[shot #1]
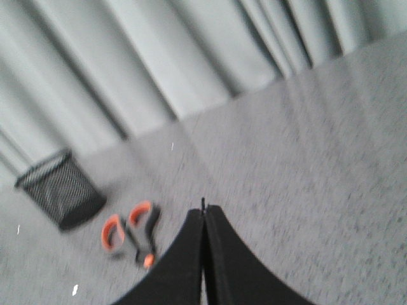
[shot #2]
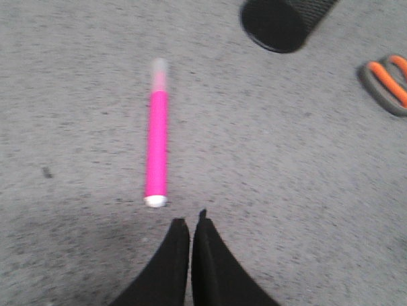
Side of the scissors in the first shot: left.
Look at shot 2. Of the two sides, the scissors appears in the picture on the right.
